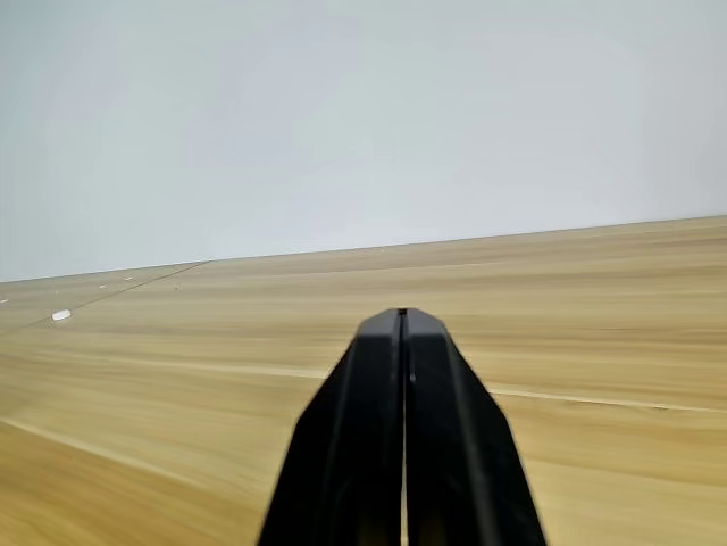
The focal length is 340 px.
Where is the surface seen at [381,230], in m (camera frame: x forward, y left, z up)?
(0.667, -0.017, 0.121)

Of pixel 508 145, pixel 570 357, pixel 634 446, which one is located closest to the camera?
pixel 634 446

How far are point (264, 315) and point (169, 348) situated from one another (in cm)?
10.5

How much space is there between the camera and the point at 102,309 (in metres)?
0.552

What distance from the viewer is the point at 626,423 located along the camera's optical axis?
0.200 m

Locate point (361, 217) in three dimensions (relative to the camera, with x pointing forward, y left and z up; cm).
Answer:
(66.7, 2.1, 14.5)

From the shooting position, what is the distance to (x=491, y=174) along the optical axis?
59.0 cm

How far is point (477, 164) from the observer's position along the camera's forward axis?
1.933 feet

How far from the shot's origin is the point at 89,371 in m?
0.355

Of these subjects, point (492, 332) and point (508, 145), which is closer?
point (492, 332)

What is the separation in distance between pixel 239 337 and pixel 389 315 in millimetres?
329

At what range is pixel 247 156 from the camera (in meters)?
0.661

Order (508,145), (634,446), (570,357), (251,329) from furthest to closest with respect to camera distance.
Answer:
(508,145), (251,329), (570,357), (634,446)

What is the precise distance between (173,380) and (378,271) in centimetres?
31.4

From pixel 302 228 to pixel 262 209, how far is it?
3.52 inches

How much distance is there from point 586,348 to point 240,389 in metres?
0.280

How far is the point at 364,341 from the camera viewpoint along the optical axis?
78 millimetres

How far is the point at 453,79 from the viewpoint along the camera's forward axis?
1.769ft

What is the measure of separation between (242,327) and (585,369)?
0.341 metres

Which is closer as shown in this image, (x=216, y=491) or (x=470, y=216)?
(x=216, y=491)

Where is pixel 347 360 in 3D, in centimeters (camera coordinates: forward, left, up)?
(7.4, 0.5, -1.4)

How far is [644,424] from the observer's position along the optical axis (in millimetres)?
197

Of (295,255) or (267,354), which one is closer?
(267,354)
